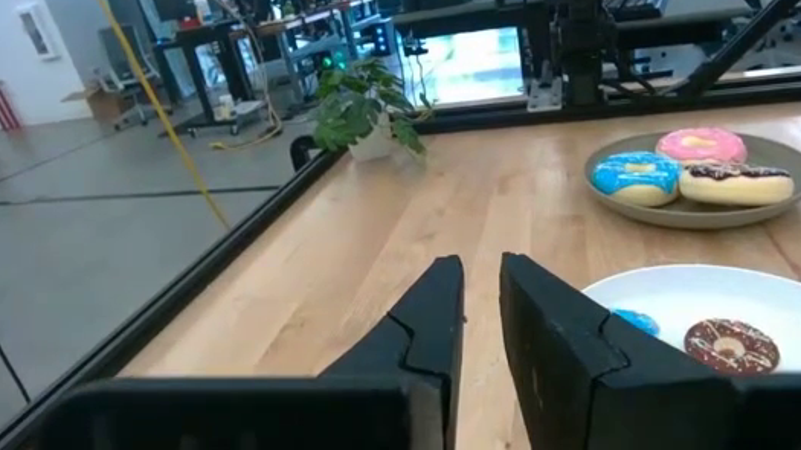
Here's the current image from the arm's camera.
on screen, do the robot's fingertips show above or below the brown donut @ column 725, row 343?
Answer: Above.
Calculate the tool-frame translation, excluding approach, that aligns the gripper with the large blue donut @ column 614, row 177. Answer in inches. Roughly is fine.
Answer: 6in right / 4in down.
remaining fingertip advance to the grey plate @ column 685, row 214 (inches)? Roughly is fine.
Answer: About 11in.
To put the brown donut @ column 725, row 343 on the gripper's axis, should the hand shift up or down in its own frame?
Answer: Down.
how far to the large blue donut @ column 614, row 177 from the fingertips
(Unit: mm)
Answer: About 387mm.
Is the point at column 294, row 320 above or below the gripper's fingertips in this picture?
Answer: Below.
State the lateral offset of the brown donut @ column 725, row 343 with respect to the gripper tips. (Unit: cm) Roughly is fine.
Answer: 15cm right.
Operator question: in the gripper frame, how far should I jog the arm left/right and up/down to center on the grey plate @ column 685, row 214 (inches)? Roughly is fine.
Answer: 8in right / 4in down.
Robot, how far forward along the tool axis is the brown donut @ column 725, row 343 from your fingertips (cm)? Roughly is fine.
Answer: About 13cm.
